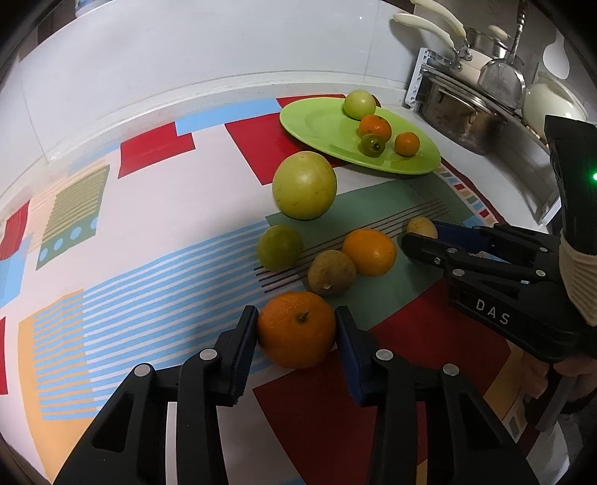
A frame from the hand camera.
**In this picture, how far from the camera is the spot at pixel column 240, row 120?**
Approximately 274 mm

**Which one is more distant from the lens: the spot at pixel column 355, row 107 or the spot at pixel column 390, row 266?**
The spot at pixel column 355, row 107

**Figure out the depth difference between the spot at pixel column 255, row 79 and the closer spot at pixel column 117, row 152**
Approximately 52 mm

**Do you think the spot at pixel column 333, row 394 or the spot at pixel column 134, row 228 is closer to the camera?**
The spot at pixel column 333, row 394

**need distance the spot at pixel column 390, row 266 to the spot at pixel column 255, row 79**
Approximately 332 mm

